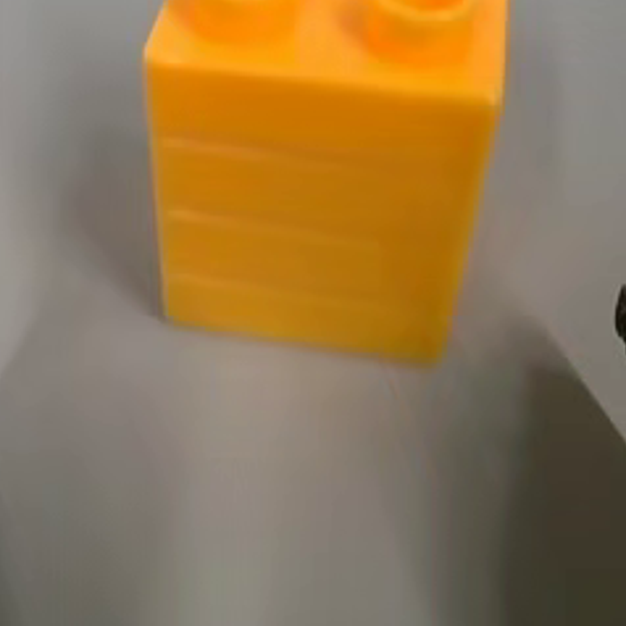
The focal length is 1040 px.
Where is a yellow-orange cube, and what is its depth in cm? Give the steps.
Pixel: (330, 35)
Edges: (144, 71), (492, 126)
Size in the image = √((492 − 144)² + (126 − 71)²) = 352 px
Physical size ≈ 3.1 cm
Depth = focal length × physical size ÷ size in the image = 1040 × 3.1 ÷ 352 = 9.2 cm
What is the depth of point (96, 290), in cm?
12.0
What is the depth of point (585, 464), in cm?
10.5
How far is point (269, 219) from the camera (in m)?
0.102
